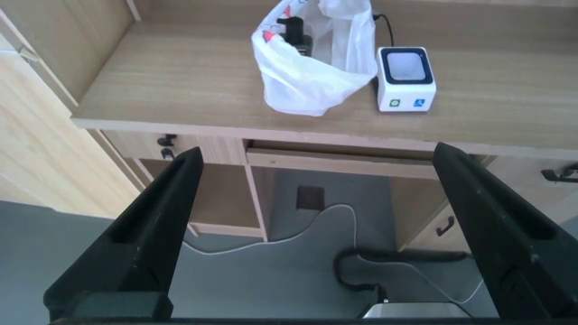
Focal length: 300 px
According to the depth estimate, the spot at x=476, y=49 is sixty-eight centimetres from the camera.
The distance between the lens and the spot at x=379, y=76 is fifty-six centimetres.
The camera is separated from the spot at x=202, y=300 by one hundred six centimetres.
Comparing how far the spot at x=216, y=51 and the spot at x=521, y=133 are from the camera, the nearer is the spot at x=521, y=133.
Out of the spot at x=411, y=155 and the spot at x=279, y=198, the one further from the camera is the spot at x=279, y=198.
